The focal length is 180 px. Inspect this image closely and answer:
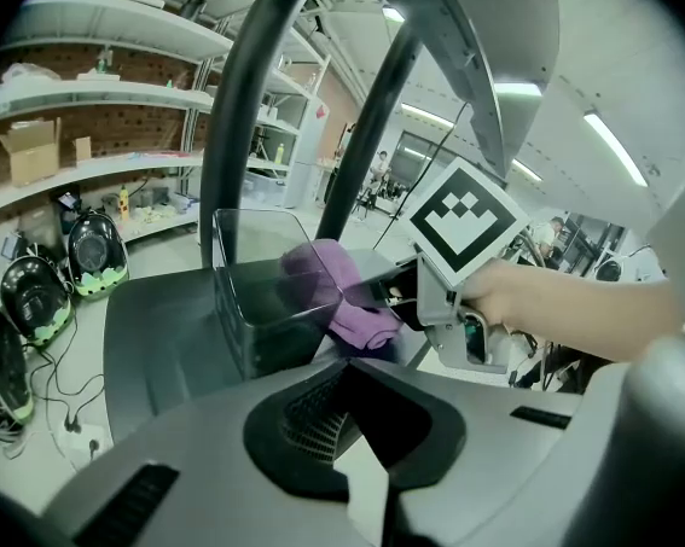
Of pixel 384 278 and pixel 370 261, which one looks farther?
pixel 370 261

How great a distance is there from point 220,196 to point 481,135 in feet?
1.873

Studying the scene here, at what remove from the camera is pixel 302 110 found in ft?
5.463

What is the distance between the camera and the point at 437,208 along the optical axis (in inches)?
4.33

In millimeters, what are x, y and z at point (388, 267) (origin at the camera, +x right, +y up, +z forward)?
(104, 14, 404)

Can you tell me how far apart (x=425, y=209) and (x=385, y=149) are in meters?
6.129

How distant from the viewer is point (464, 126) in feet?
9.895

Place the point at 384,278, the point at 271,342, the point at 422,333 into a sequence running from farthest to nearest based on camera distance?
1. the point at 422,333
2. the point at 384,278
3. the point at 271,342

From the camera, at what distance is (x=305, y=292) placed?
0.116 meters

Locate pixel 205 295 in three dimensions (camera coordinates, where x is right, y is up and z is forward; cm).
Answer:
(-14.9, -2.4, 17.2)

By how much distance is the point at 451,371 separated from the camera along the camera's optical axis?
3.310 ft

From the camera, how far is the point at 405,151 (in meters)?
4.727

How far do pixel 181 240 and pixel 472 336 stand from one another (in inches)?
67.68

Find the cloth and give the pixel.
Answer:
(326, 265)

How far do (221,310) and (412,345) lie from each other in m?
0.230

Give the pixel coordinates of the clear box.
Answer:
(261,292)

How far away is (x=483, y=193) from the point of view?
3.55 inches

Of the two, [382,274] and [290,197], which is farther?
[290,197]

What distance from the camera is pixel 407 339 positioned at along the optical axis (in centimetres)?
23.9
